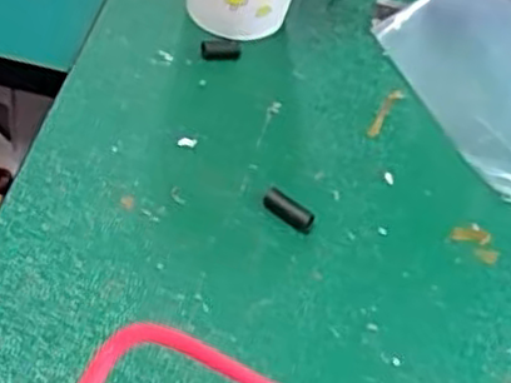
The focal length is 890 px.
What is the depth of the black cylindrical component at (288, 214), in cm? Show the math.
Edges: (264, 194), (313, 228)
True size ~ 2.6 cm
Size in pixels = sqrt((313 - 264)**2 + (228 - 194)**2) = 60 px
Depth = focal length * true size / size in pixels = 890 * 2.6 / 60 = 38.6 cm
